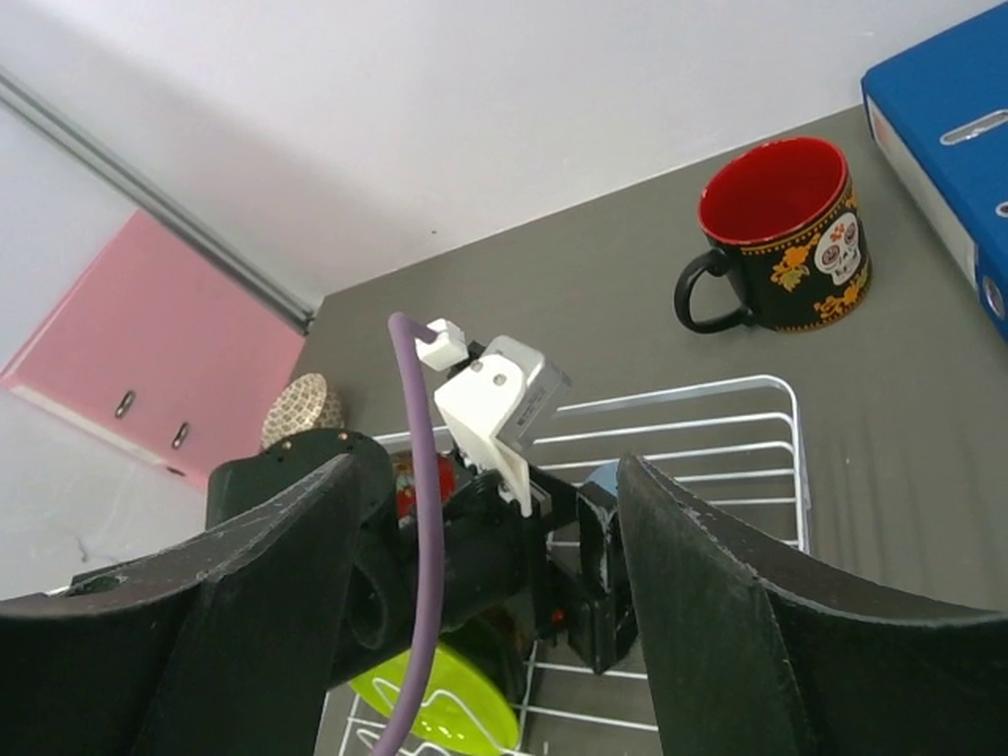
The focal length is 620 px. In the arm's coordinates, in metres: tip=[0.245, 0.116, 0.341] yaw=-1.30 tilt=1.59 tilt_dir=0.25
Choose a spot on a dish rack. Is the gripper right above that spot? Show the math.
Dish rack: at (726, 437)
Spot straight below the gripper: (807, 730)
Gap right in the image ≈ 0.005 m (measured parallel to the ground, though from here the point appears left of the landing spot)
Gap up in the image ≈ 0.204 m
Image right, in the arm's axes = (cos(yaw), sin(yaw)) = (cos(-1.30), sin(-1.30)) = (0.267, -0.964)
Image up, in the arm's axes = (-sin(yaw), cos(yaw)) = (0.964, 0.267)
Move = gap right * image right + gap up * image up = 0.005 * (0.267, -0.964) + 0.204 * (0.964, 0.267) = (0.198, 0.050) m
New position = tip + move = (0.245, 0.116) + (0.198, 0.050) = (0.443, 0.166) m
Length of the move = sqrt(0.198^2 + 0.050^2) = 0.204 m
Lined up (within 0.02 m)? 0.204 >= 0.02, so no
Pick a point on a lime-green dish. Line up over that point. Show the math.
Lime-green dish: at (466, 717)
Spot straight below the gripper: (807, 730)
Gap right in the image ≈ -0.201 m
Gap up in the image ≈ 0.024 m
Image right, in the arm's axes = (cos(yaw), sin(yaw)) = (cos(-1.30), sin(-1.30)) = (0.267, -0.964)
Image up, in the arm's axes = (-sin(yaw), cos(yaw)) = (0.964, 0.267)
Move = gap right * image right + gap up * image up = -0.201 * (0.267, -0.964) + 0.024 * (0.964, 0.267) = (-0.031, 0.200) m
New position = tip + move = (0.245, 0.116) + (-0.031, 0.200) = (0.214, 0.316) m
Length of the move = sqrt((-0.031)^2 + 0.200^2) = 0.202 m
Already lined up (within 0.02 m)? 0.202 >= 0.02, so no
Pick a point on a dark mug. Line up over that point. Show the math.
Dark mug: at (785, 200)
Spot straight below the gripper: (807, 730)
Gap right in the image ≈ 0.113 m (measured parallel to the ground, though from here the point appears left of the landing spot)
Gap up in the image ≈ 0.353 m
Image right, in the arm's axes = (cos(yaw), sin(yaw)) = (cos(-1.30), sin(-1.30)) = (0.267, -0.964)
Image up, in the arm's axes = (-sin(yaw), cos(yaw)) = (0.964, 0.267)
Move = gap right * image right + gap up * image up = 0.113 * (0.267, -0.964) + 0.353 * (0.964, 0.267) = (0.370, -0.015) m
New position = tip + move = (0.245, 0.116) + (0.370, -0.015) = (0.615, 0.101) m
Length of the move = sqrt(0.370^2 + (-0.015)^2) = 0.370 m
Already lined up (within 0.02 m)? 0.370 >= 0.02, so no
